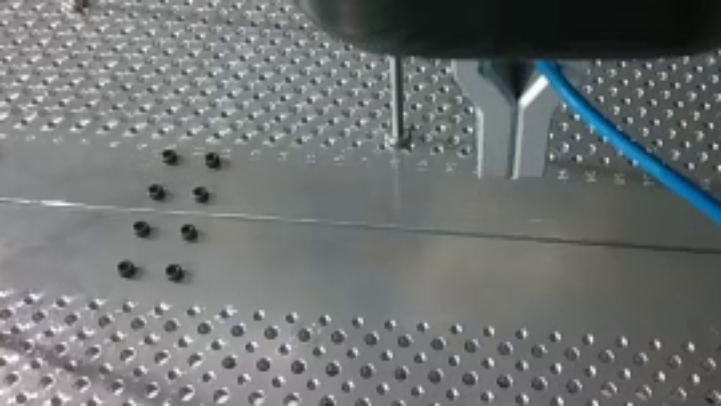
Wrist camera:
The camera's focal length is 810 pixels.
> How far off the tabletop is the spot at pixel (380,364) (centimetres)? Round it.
around 0 cm
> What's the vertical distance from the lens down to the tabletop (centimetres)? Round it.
around 45 cm
